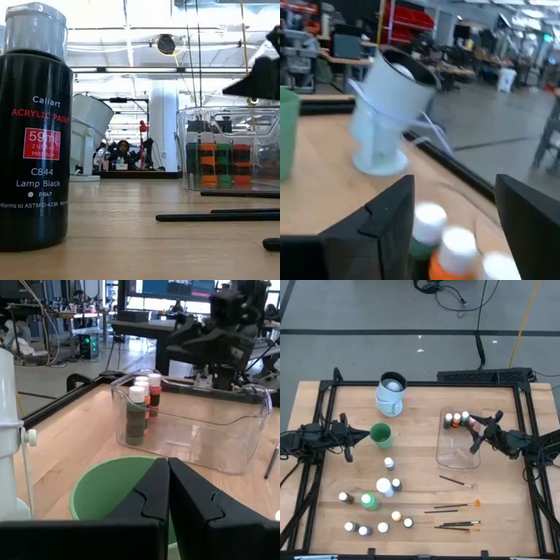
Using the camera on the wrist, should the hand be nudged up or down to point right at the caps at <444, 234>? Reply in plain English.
I'd say down.

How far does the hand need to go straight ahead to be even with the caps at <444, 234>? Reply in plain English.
Looks like 0.057 m.

